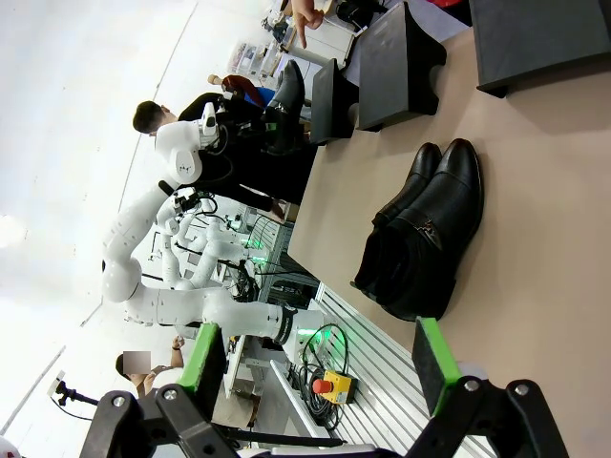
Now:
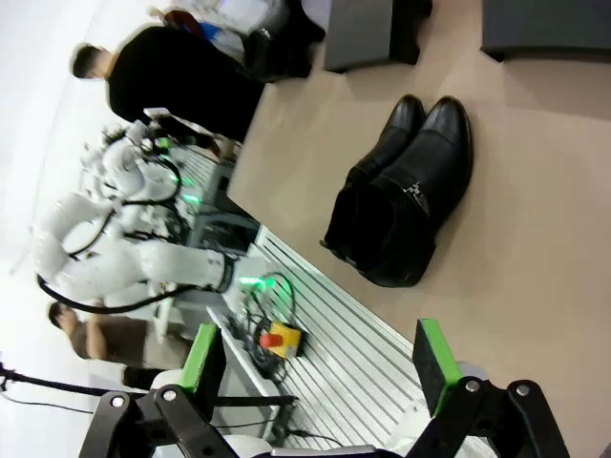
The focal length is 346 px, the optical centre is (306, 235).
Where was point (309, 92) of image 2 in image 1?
[352, 150]
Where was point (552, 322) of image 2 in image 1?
[561, 341]
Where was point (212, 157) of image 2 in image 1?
[277, 220]
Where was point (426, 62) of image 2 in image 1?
[443, 110]
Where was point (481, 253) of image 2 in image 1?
[495, 282]
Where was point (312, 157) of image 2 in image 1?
[356, 212]
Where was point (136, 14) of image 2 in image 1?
[199, 84]
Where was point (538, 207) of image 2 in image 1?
[543, 230]
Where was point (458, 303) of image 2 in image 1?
[476, 333]
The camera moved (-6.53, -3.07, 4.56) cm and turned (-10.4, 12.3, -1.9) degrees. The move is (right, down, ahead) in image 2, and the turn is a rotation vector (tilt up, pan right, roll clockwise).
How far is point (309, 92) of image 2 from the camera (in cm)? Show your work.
In image 1: (352, 150)
Lens distortion: too large to triangulate
Estimated depth ≈ 83.9 cm
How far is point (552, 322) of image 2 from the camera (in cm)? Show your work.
In image 1: (561, 341)
Lens distortion: too large to triangulate
Estimated depth ≈ 28.5 cm
